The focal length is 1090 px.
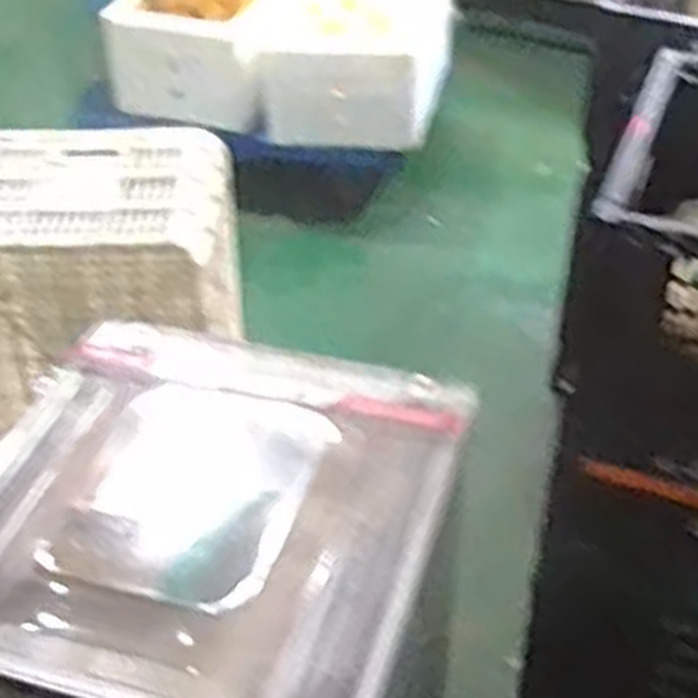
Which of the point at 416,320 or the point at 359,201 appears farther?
the point at 359,201

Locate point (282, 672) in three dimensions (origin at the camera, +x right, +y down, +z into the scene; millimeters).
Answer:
(-58, 286, 945)

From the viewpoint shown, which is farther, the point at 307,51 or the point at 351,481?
the point at 307,51

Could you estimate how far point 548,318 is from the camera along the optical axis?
80.36 inches

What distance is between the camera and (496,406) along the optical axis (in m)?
2.024

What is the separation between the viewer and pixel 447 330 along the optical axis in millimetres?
2126

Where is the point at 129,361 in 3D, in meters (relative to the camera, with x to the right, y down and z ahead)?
(-0.253, 0.014, 1.244)

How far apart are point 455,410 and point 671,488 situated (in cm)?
25.0

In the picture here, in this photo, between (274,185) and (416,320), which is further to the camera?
(274,185)

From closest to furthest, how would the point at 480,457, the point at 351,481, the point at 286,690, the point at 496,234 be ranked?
1. the point at 286,690
2. the point at 351,481
3. the point at 480,457
4. the point at 496,234

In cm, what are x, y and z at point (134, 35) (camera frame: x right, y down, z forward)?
(-51.6, -75.2, 262.5)

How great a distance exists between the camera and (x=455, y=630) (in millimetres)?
1546

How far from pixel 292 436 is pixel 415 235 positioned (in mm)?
1433

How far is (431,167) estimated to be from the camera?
2.704 metres

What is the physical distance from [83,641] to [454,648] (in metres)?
0.713

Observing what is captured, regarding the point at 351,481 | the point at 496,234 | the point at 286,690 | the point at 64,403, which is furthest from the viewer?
the point at 496,234

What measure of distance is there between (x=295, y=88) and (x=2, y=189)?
1.026 m

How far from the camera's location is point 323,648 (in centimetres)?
97.3

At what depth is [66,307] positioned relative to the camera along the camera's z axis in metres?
1.666

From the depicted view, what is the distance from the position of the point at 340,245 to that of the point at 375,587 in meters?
1.667

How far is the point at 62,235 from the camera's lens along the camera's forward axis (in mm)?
1624

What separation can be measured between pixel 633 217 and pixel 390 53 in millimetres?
1573

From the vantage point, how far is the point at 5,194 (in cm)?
168.5
